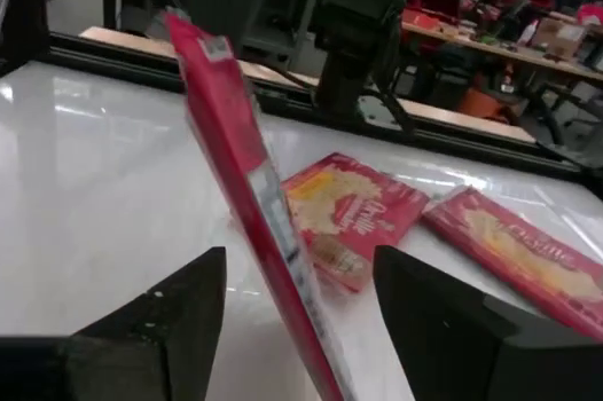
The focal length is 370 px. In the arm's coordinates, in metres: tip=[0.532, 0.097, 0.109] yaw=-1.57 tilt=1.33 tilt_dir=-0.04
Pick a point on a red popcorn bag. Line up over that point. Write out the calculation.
Red popcorn bag: pixel (357, 210)
Going straight down, the gripper lands: below the picture
Offset right in the picture: about 0.081 m
Offset up in the picture: about 0.160 m
Picture right, in the arm's axes = (cos(yaw), sin(yaw)) = (cos(-1.57), sin(-1.57)) = (0.001, -1.000)
Picture up, in the arm's axes = (-sin(yaw), cos(yaw)) = (1.000, 0.001)
Move = offset right * picture right + offset up * picture up = 0.081 * (0.001, -1.000) + 0.160 * (1.000, 0.001) = (0.160, -0.081) m
New position = tip + move = (0.532, 0.097) + (0.160, -0.081) = (0.692, 0.016) m
Length of the move = sqrt(0.160^2 + (-0.081)^2) = 0.179 m
Lined up before the move (within 0.02 m)? 0.179 >= 0.02, so no
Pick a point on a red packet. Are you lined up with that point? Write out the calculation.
Red packet: pixel (568, 284)
Going straight down, the gripper lands: below the picture
Offset right in the picture: about 0.245 m
Offset up in the picture: about 0.117 m
Picture right, in the arm's axes = (cos(yaw), sin(yaw)) = (cos(-1.57), sin(-1.57)) = (0.001, -1.000)
Picture up, in the arm's axes = (-sin(yaw), cos(yaw)) = (1.000, 0.001)
Move = offset right * picture right + offset up * picture up = 0.245 * (0.001, -1.000) + 0.117 * (1.000, 0.001) = (0.117, -0.245) m
New position = tip + move = (0.532, 0.097) + (0.117, -0.245) = (0.649, -0.148) m
Length of the move = sqrt(0.117^2 + (-0.245)^2) = 0.272 m
Lined up (within 0.02 m)? 0.272 >= 0.02, so no
